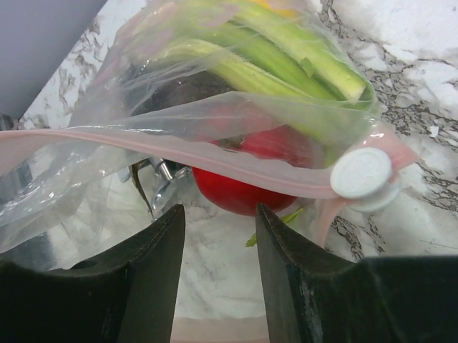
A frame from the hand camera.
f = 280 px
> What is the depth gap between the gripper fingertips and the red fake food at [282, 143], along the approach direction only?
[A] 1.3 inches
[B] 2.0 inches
[A]
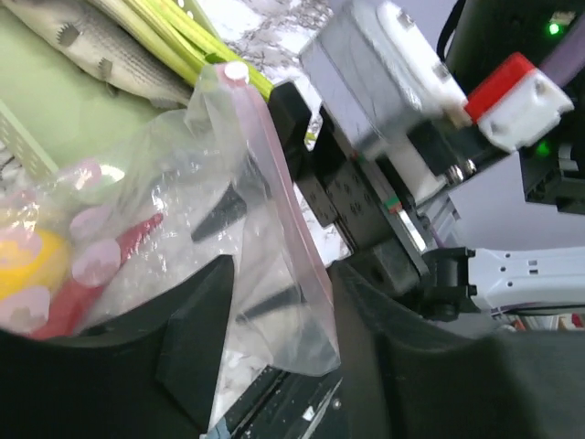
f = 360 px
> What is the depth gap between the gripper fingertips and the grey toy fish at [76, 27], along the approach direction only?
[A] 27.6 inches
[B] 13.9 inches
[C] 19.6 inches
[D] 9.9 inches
[D]
